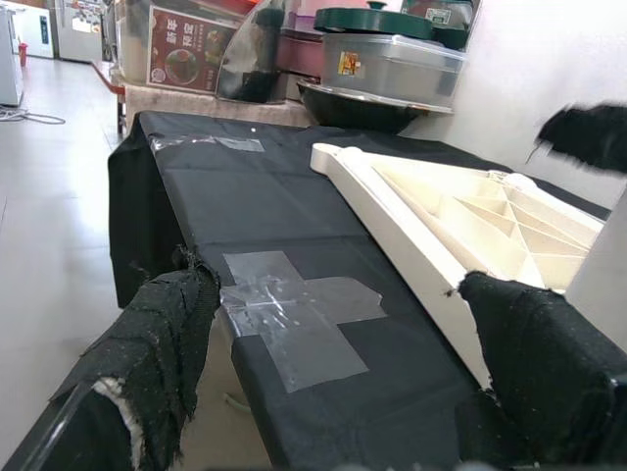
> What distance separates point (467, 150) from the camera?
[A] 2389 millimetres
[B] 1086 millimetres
[B] 1086 millimetres
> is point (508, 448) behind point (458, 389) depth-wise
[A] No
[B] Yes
[A] No
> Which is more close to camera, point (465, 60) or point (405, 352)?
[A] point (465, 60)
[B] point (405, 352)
[B] point (405, 352)
